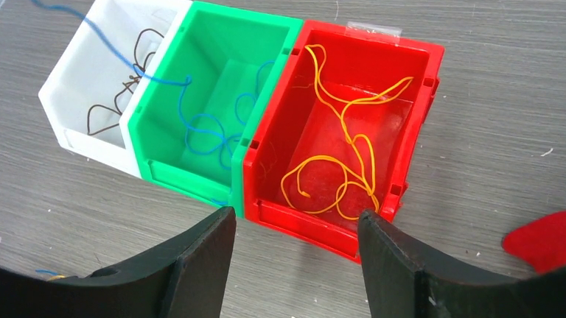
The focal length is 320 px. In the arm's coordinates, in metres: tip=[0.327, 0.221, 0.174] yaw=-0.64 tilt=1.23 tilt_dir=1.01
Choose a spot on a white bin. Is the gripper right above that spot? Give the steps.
White bin: pixel (86, 79)
Going straight down, the gripper lands at: (327, 248)
Offset right in the picture ≈ -0.259 m
Offset up in the picture ≈ 0.187 m
Picture right, in the arm's axes = (cos(yaw), sin(yaw)) = (cos(-0.64), sin(-0.64)) = (0.802, -0.597)
Picture up, in the arm's axes = (-sin(yaw), cos(yaw)) = (0.597, 0.802)
Move = offset right × picture right + offset up × picture up = -0.259 × (0.802, -0.597) + 0.187 × (0.597, 0.802) = (-0.096, 0.305) m
New position = tip + move = (0.327, 0.221) + (-0.096, 0.305) = (0.231, 0.526) m
Length of the move = √((-0.096)² + 0.305²) = 0.320 m
Lined up (within 0.02 m)? 0.320 ≥ 0.02, so no
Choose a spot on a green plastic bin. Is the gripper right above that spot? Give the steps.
Green plastic bin: pixel (229, 38)
Going straight down, the gripper lands at: (327, 248)
Offset right in the picture ≈ -0.093 m
Offset up in the picture ≈ 0.216 m
Picture right, in the arm's axes = (cos(yaw), sin(yaw)) = (cos(-0.64), sin(-0.64)) = (0.802, -0.597)
Picture up, in the arm's axes = (-sin(yaw), cos(yaw)) = (0.597, 0.802)
Move = offset right × picture right + offset up × picture up = -0.093 × (0.802, -0.597) + 0.216 × (0.597, 0.802) = (0.054, 0.229) m
New position = tip + move = (0.327, 0.221) + (0.054, 0.229) = (0.381, 0.450) m
Length of the move = √(0.054² + 0.229²) = 0.235 m
Lined up (within 0.02 m)? 0.235 ≥ 0.02, so no
